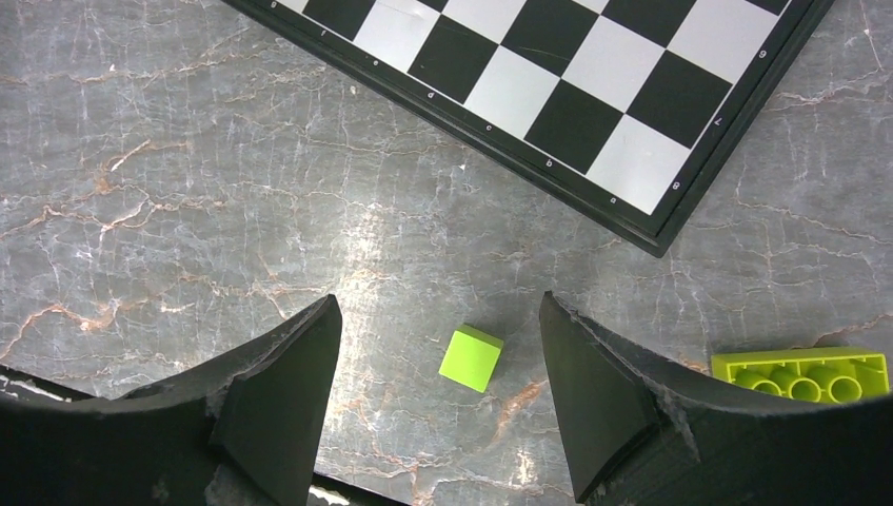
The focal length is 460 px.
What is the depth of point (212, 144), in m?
0.281
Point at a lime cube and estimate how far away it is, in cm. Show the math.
Position in the image: (472, 358)
Endpoints: (447, 348), (495, 367)
Size in the image = sqrt((495 - 447)^2 + (367 - 348)^2) = 52 px
Actual size: about 2.6 cm
Depth = focal length * actual size / size in the image = 460 * 2.6 / 52 = 23.0 cm
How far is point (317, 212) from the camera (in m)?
0.268
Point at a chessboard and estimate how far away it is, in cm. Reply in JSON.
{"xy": [590, 63], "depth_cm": 22.1}
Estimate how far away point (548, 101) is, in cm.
22.5
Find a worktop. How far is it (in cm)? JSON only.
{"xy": [190, 158], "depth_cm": 28.4}
